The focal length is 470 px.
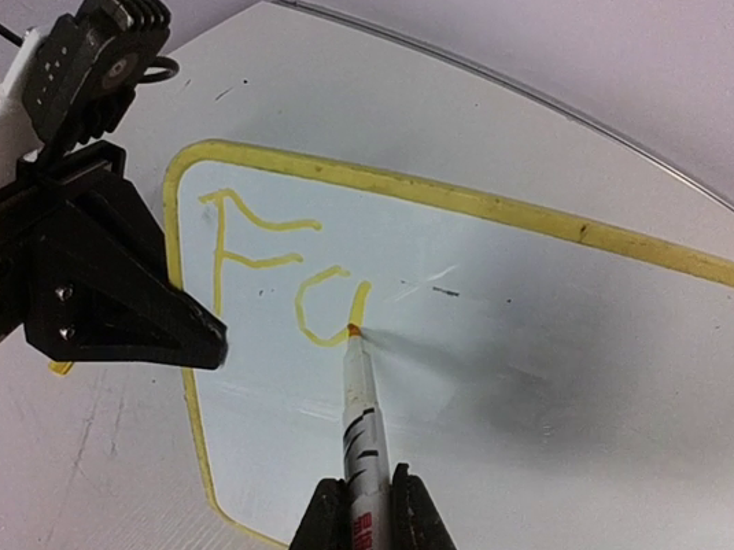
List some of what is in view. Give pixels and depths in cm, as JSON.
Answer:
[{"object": "marker", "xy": [361, 425], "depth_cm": 11.0}]

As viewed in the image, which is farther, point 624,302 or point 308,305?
point 308,305

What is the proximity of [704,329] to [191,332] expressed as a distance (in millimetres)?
165

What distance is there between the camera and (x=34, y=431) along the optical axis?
290 mm

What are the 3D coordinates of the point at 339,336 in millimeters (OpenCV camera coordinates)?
(-9, 20, 150)

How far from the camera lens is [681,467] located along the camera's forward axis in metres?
0.131

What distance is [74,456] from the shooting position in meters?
0.281

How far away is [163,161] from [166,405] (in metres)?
0.253

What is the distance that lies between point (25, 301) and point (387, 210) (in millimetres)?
142

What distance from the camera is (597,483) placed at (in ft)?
0.477

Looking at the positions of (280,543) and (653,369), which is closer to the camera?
(653,369)

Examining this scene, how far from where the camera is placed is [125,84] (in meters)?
0.139

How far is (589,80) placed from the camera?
0.439 m

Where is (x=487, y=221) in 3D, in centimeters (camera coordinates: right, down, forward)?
(3.1, -1.3, 11.6)

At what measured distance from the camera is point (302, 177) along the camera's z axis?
0.128 metres

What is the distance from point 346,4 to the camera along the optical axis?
0.603 metres

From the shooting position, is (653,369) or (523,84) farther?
(523,84)

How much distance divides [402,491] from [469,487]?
0.325 feet
